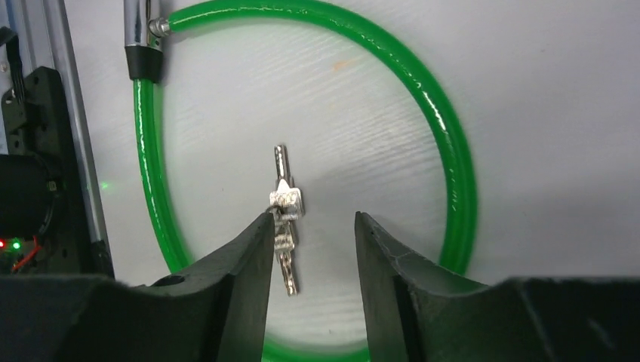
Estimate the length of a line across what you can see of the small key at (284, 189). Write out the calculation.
Actual size ≈ 4.1 cm
Edges: (277, 146), (289, 220)
Size in pixels = sqrt((289 - 277)^2 + (220 - 146)^2) = 75 px
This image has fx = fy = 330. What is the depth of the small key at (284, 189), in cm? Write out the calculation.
Distance from the camera = focal length * actual size / size in pixels = 330 * 4.1 / 75 = 18.0 cm
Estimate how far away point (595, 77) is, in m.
0.125
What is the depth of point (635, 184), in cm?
12.1
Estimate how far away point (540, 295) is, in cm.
3.3
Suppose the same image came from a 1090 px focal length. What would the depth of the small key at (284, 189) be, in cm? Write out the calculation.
Distance from the camera = focal length * actual size / size in pixels = 1090 * 4.1 / 75 = 59.6 cm
